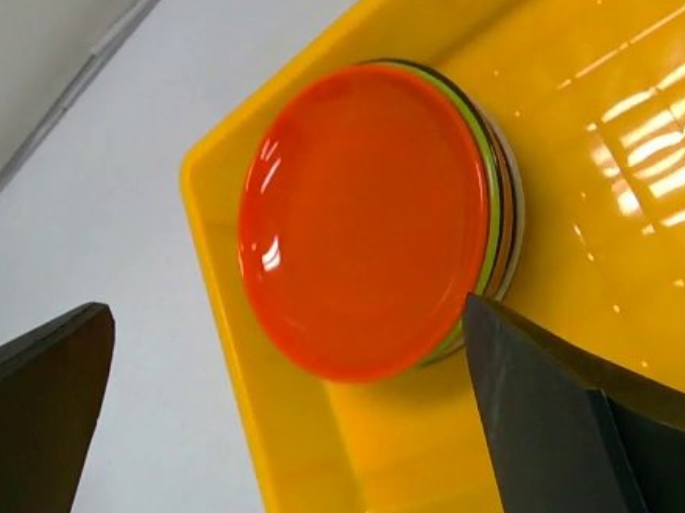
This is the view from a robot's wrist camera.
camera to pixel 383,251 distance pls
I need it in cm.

28.2 centimetres

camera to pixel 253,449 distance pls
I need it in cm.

32.4 centimetres

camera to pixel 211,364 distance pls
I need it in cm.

43.6 centimetres

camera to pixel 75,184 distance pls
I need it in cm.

56.3 centimetres

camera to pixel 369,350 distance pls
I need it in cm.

28.2 centimetres

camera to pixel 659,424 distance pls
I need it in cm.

7.4 centimetres

